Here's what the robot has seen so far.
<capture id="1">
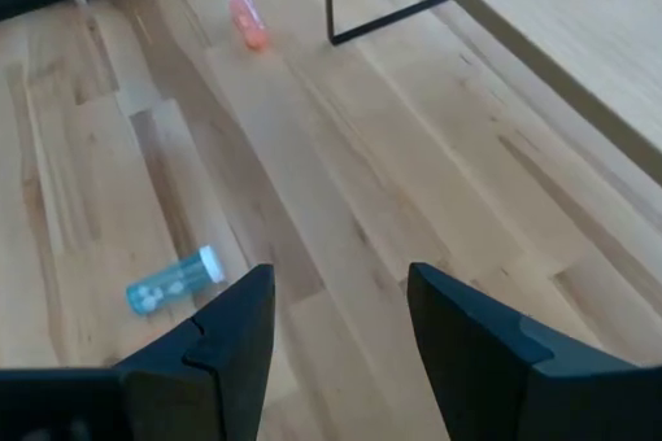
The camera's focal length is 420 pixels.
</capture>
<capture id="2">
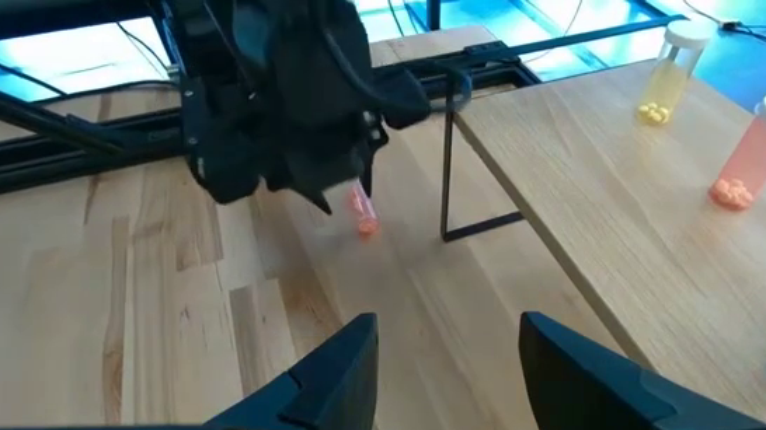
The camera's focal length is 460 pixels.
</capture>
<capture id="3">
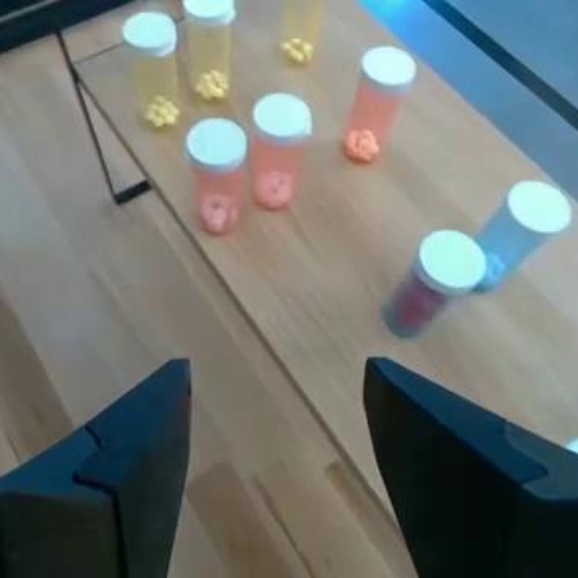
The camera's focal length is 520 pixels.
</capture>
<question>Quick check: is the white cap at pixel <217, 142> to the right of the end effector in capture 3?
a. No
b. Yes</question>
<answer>a</answer>
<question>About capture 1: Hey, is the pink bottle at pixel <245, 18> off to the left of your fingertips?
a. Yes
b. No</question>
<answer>a</answer>
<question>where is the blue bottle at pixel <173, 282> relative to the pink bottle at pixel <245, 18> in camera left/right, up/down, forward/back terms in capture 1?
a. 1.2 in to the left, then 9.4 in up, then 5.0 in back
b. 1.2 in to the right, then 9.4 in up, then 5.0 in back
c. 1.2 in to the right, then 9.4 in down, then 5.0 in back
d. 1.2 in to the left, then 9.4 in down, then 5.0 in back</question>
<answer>d</answer>
